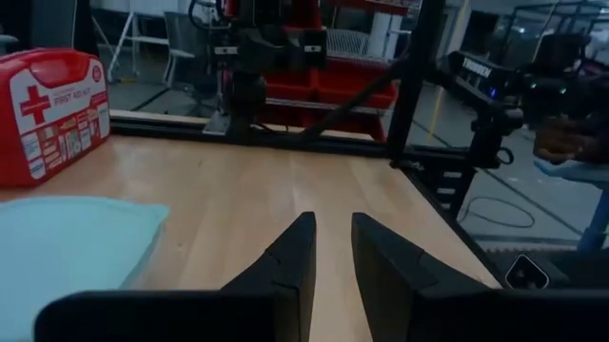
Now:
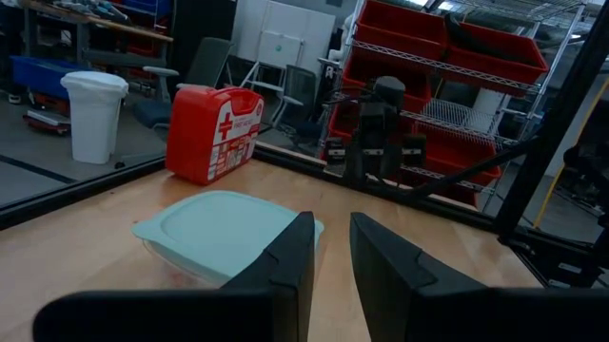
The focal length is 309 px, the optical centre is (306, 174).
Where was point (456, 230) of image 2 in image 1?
[350, 165]
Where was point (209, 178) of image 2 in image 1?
[37, 176]
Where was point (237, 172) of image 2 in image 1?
[92, 156]
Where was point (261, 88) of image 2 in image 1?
[146, 44]
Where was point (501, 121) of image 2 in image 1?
[397, 43]
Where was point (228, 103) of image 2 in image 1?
[25, 73]
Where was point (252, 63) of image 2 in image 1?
[126, 14]
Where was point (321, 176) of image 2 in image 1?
[202, 138]
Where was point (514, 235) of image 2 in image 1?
[404, 155]
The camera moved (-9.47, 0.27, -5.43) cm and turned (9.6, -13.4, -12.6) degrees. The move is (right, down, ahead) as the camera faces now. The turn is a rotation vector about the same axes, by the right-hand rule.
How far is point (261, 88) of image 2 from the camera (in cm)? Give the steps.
Same point in image 1: (146, 44)
Lens distortion: small
Without the rotation = (146, 44) rotated by (-9.6, 13.4, 12.6) degrees = (257, 89)
Parallax in x = 257 - 261 = -4 px, too small to triangulate
Estimated depth ≈ 527.4 cm
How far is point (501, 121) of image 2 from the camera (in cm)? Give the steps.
Same point in image 1: (397, 43)
Lens distortion: small
Without the rotation = (397, 43) rotated by (-9.6, 13.4, 12.6) degrees = (499, 121)
Parallax in x = 499 - 501 = -2 px, too small to triangulate
Estimated depth ≈ 223.5 cm
